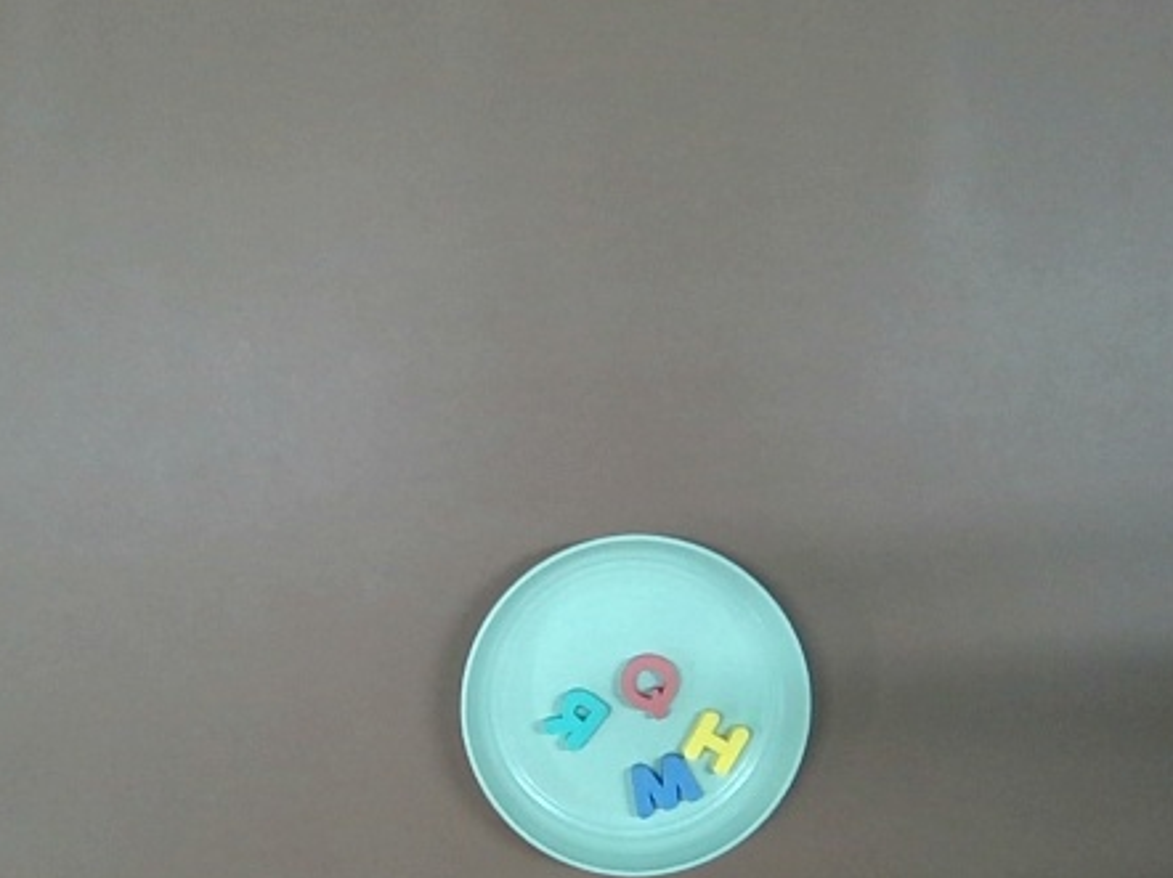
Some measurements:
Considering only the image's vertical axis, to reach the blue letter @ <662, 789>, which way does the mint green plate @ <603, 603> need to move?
down
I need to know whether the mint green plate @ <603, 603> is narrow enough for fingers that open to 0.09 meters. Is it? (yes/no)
no
